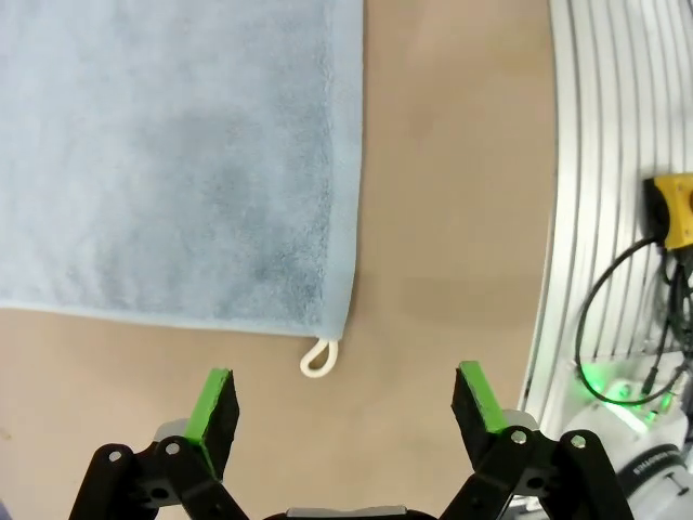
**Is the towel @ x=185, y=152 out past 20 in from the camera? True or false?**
false

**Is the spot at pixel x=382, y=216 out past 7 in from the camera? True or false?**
true

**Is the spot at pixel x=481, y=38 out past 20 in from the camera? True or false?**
false

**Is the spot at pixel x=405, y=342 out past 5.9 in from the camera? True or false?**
true

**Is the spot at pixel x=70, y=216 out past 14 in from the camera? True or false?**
false

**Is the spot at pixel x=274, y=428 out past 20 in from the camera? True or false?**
false

